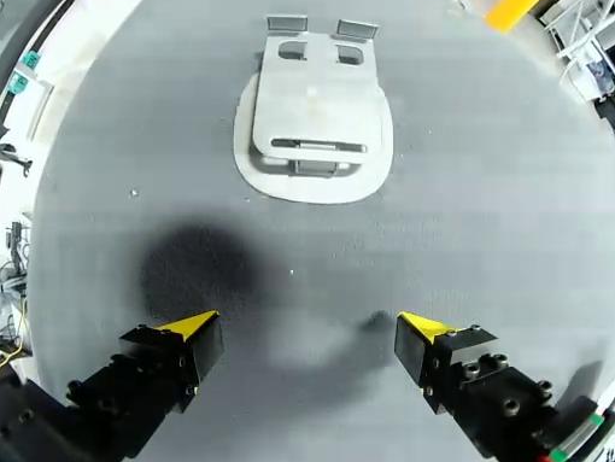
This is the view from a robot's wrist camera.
[request] What depth does the camera see point 232,339 at?
[reply] ~4.6 inches
[request] I'd like to know the distance between point 232,339 and point 509,244.
[reply] ~7.0 inches
[request] Point 320,206 from point 522,202, distance?
[reply] ~5.7 inches
[request] point 509,244 further than 4 inches from cam
(yes/no)
[reply] yes
[request] How much distance separates the camera from point 320,206?
[reply] ~4.8 inches
